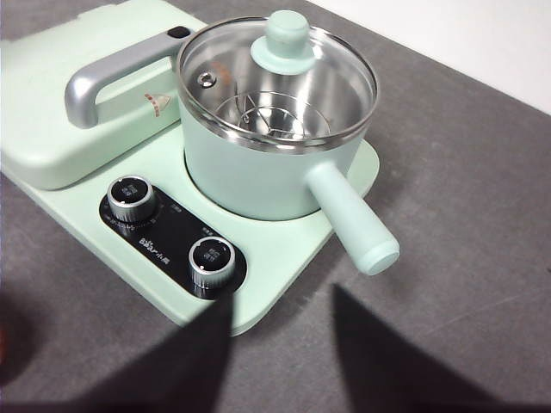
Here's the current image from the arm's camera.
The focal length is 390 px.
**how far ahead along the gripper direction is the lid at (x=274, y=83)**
about 21.3 cm

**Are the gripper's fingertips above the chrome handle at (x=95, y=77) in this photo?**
no

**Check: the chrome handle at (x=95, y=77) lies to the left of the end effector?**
yes

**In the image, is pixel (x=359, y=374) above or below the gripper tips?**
below

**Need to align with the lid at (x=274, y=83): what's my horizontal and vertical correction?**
left: 0.7 cm, up: 5.1 cm

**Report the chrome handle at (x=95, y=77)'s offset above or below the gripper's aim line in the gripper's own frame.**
up: 5.6 cm

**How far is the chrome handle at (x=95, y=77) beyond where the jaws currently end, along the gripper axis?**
about 21.1 cm

